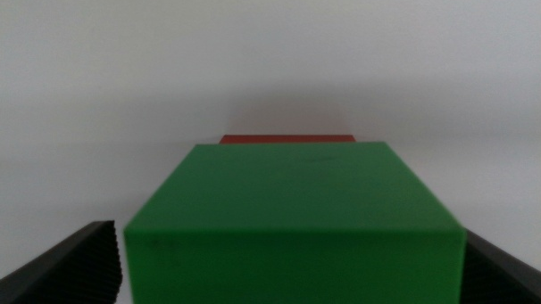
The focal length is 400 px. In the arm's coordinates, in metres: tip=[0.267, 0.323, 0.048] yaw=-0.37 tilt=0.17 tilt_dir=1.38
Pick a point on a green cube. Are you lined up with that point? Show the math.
Green cube: at (278, 223)
Spot straight below the gripper: (274, 201)
Offset right in the image: about 0.000 m
Offset up in the image: about 0.025 m (as if seen from straight overhead; perspective puts the point's pixel below the landing spot)
Image right, in the arm's axes = (cos(yaw), sin(yaw)) = (cos(-0.37), sin(-0.37)) = (0.932, -0.362)
Image up, in the arm's axes = (-sin(yaw), cos(yaw)) = (0.362, 0.932)
Move = offset right * image right + offset up * image up = 0.000 * (0.932, -0.362) + 0.025 * (0.362, 0.932) = (0.009, 0.023) m
Target = tip + move = (0.267, 0.323) + (0.009, 0.023) = (0.276, 0.346) m
Length of the move = sqrt(0.009^2 + 0.023^2) = 0.025 m
Lined up (within 0.02 m)? 0.025 >= 0.02, so no
